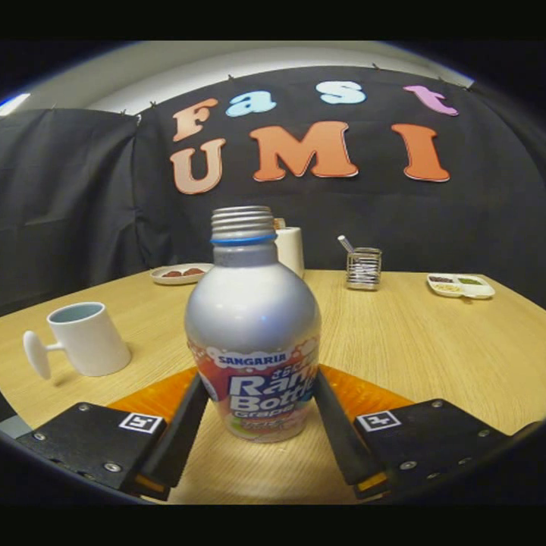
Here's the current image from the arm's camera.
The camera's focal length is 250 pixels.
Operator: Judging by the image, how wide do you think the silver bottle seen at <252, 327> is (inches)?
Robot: 2.4
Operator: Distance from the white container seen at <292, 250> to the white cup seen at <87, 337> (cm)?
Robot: 44.8
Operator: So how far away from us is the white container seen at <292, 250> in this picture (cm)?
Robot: 54.7
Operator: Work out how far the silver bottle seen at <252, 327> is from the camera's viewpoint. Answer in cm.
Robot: 9.4
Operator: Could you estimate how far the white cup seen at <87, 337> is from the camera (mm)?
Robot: 224
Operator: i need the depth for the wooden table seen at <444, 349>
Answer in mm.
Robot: 230
